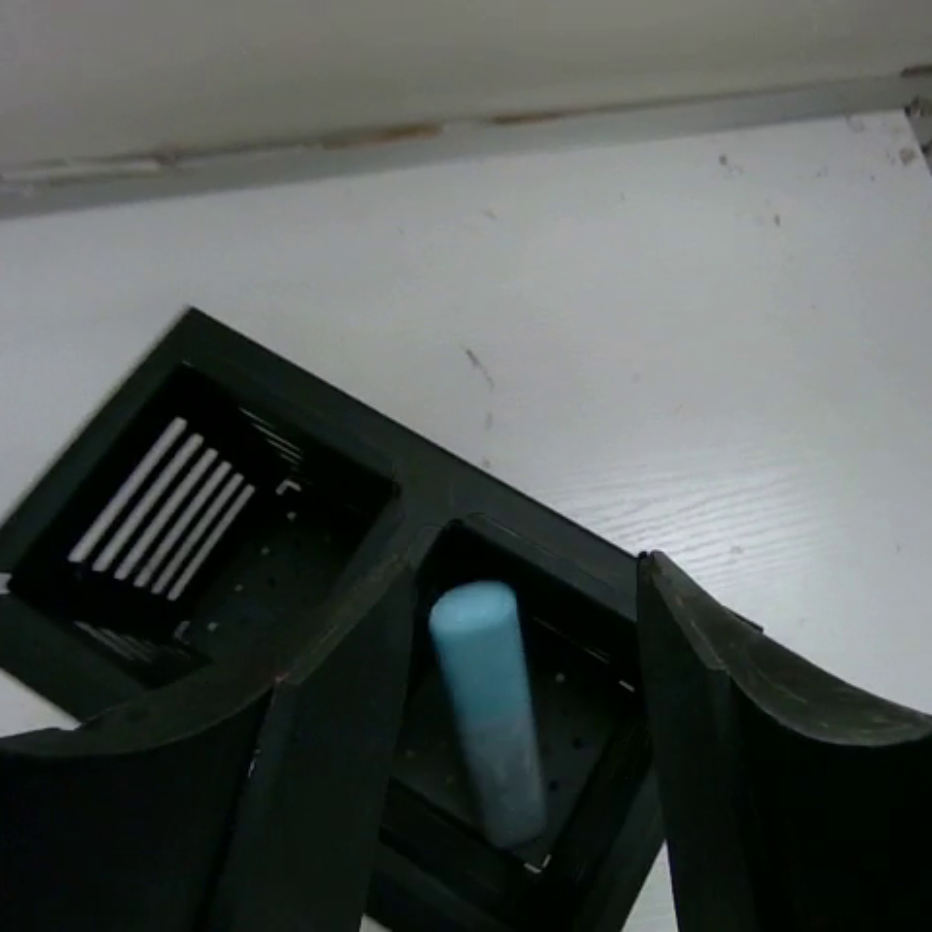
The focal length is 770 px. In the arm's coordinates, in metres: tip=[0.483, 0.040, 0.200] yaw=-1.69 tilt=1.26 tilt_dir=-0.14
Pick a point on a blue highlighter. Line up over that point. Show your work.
Blue highlighter: pixel (488, 709)
Where the gripper would land: (524, 625)
Gap right in the picture ~ -0.010 m
Gap up in the picture ~ -0.019 m
Picture right, in the arm's axes = (cos(yaw), sin(yaw)) = (cos(-1.69), sin(-1.69)) = (-0.119, -0.993)
Picture up, in the arm's axes = (-sin(yaw), cos(yaw)) = (0.993, -0.119)
Move = gap right * picture right + gap up * picture up = -0.010 * (-0.119, -0.993) + (-0.019) * (0.993, -0.119) = (-0.018, 0.012) m
Goal = tip + move = (0.483, 0.040) + (-0.018, 0.012) = (0.465, 0.052) m
Distance to move = sqrt((-0.018)**2 + 0.012**2) = 0.022 m
Lined up already (within 0.02 m)? 0.022 >= 0.02, so no
